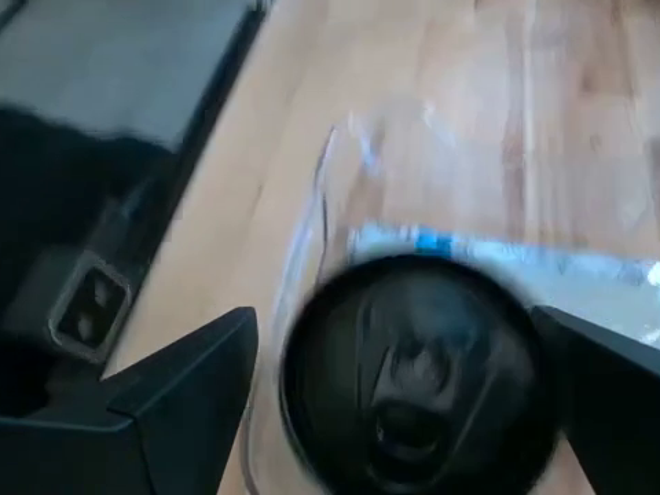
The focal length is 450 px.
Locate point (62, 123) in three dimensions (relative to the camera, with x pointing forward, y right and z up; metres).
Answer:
(0.354, -0.205, 0.096)

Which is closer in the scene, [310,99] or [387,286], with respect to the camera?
[387,286]

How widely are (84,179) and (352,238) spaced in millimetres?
195

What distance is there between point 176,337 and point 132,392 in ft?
0.676

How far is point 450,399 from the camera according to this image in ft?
0.281

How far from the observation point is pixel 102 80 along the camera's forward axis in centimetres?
37.5

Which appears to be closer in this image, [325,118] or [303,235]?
[303,235]

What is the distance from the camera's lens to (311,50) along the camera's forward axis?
1.251 ft

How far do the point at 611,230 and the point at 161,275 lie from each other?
288 mm

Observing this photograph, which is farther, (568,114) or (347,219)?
(568,114)

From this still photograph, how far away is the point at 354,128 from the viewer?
0.334 metres

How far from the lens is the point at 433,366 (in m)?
0.089

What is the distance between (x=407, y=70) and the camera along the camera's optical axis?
36.2cm

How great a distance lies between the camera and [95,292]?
0.777 feet

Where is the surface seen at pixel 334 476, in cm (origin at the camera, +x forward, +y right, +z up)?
(8.7, 0.1, -4.5)

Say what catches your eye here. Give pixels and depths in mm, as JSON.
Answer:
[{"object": "upright can", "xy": [415, 370], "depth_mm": 89}]

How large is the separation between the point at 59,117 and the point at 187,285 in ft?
0.632

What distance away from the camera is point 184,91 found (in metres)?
0.363
